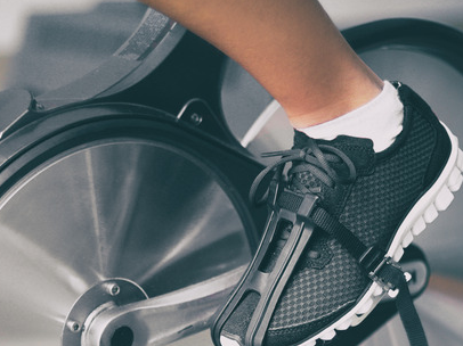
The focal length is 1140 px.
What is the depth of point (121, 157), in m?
0.947
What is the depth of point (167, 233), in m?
0.986
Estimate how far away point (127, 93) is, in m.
0.956
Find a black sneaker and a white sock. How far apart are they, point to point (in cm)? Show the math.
Black sneaker: pixel (340, 233), depth ≈ 90.8 cm
White sock: pixel (366, 121), depth ≈ 92.1 cm
Difference across the image ≈ 9.4 cm
Depth difference = 92.1 - 90.8 = 1.3 cm
Straight-line distance = sqrt(difference across the image^2 + depth difference^2) = sqrt(9.4^2 + 1.3^2) = 9.5 cm
